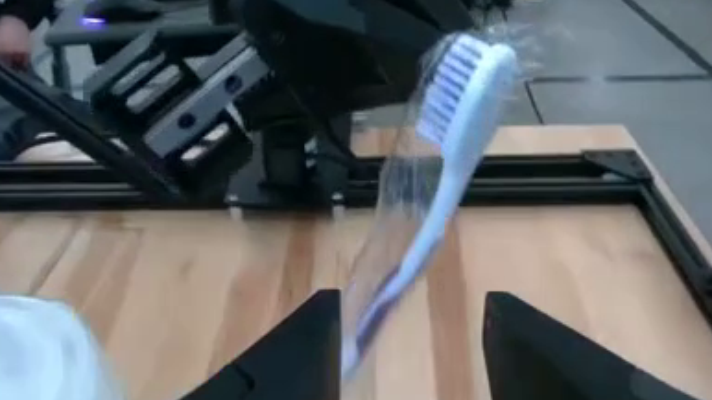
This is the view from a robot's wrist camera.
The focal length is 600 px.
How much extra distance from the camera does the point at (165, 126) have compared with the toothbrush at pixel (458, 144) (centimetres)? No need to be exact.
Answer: 6
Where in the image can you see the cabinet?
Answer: Cabinet not found
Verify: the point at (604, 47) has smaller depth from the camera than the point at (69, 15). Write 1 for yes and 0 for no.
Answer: 0
